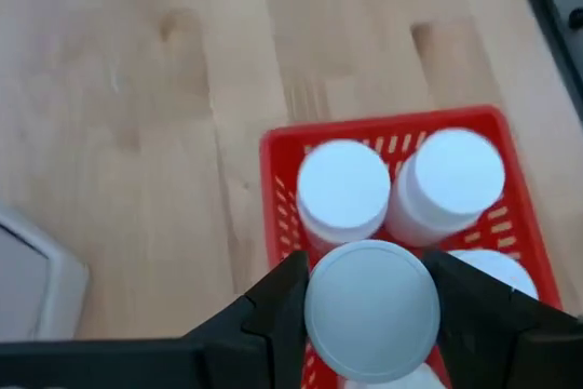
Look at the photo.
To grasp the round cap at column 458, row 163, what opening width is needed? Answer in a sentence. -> Edge to edge, the round cap at column 458, row 163 spans 0.035 m.
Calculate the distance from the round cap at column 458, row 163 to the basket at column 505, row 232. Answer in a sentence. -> The distance separating the round cap at column 458, row 163 and the basket at column 505, row 232 is roughly 0.050 m.
